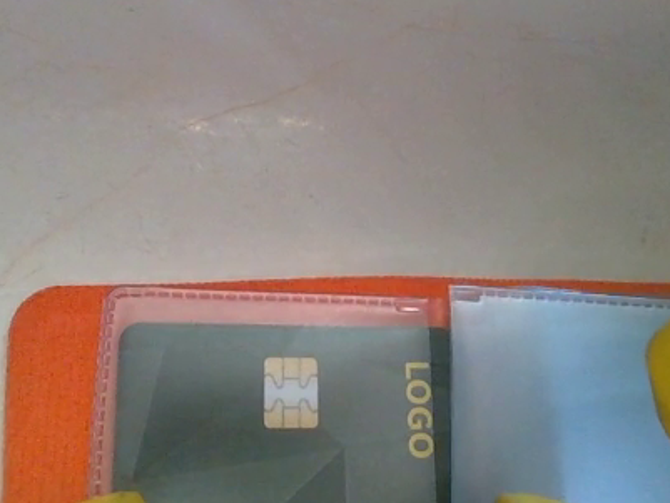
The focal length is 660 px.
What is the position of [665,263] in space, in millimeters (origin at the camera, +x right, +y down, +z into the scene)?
(68, 3, 138)

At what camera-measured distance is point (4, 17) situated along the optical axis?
0.359 feet

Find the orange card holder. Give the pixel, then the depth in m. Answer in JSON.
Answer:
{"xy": [50, 405], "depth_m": 0.095}

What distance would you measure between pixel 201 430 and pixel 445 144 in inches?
2.78

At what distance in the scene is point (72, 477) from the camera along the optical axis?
9.3 centimetres

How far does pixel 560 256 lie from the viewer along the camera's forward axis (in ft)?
0.428

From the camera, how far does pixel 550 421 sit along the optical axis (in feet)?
0.372

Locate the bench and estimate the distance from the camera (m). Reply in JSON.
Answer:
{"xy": [269, 86], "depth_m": 0.121}

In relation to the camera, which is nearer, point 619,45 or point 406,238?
point 406,238

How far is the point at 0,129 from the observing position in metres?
0.104

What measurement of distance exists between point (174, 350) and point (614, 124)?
0.104m

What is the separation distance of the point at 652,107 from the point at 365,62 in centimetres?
6.7

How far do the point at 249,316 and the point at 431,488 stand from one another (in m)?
0.040

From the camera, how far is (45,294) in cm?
9.9

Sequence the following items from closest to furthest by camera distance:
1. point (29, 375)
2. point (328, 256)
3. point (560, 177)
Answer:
point (29, 375)
point (328, 256)
point (560, 177)

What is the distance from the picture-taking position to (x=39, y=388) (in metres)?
0.095

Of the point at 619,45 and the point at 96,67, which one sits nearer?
the point at 96,67

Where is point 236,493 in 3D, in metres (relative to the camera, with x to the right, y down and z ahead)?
(-0.015, 0.037, 0.097)

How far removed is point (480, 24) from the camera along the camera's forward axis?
5.52 inches

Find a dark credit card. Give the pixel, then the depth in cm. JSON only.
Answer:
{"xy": [269, 468], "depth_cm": 9.9}
